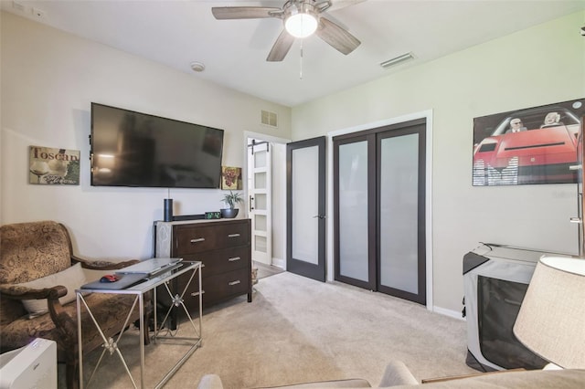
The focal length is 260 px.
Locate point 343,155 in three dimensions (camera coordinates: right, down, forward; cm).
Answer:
(76, -58, 385)

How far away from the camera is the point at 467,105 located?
2.67 metres

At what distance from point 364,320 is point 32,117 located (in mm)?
3604

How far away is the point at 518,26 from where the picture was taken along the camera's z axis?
2303 mm

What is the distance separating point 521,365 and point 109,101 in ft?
13.4

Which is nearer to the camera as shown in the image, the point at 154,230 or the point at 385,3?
the point at 385,3

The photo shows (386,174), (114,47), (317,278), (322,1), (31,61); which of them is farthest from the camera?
(317,278)

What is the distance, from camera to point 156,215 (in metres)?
2.94

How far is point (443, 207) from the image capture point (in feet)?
9.35

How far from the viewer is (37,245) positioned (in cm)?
207

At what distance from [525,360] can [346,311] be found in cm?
152

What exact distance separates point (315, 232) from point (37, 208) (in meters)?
3.24

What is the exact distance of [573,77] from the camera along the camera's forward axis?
7.05ft

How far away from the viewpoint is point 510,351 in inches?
69.8

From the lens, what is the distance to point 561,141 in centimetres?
218

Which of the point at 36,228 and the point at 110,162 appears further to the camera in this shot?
the point at 110,162

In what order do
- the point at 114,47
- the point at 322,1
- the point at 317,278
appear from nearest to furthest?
the point at 322,1 → the point at 114,47 → the point at 317,278

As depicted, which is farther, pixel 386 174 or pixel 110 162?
pixel 386 174

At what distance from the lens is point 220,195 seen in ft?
11.6

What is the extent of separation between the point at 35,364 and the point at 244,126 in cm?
317

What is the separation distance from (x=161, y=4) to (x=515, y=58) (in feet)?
10.3

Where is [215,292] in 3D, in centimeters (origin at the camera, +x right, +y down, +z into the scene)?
(-86, 110, 287)

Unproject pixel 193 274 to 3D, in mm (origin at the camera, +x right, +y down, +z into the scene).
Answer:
(-1005, 811, 2605)
